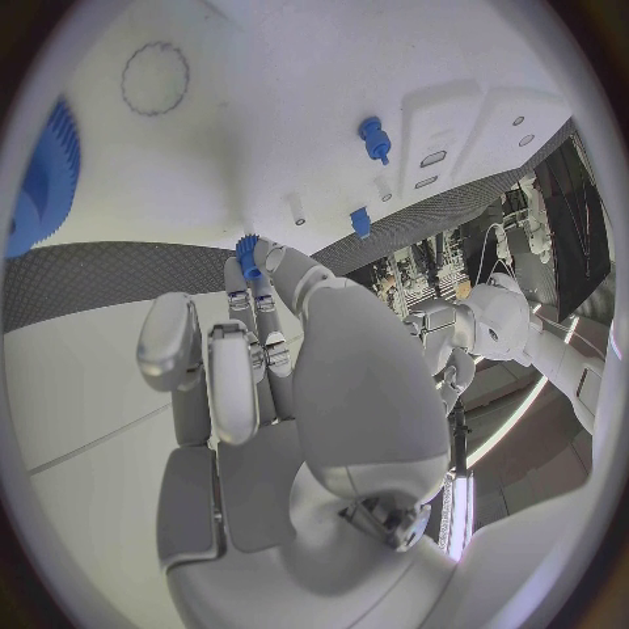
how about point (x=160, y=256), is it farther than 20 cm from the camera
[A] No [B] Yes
A
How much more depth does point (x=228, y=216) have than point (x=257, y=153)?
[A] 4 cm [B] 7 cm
A
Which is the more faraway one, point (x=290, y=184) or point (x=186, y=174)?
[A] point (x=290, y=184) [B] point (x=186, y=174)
A
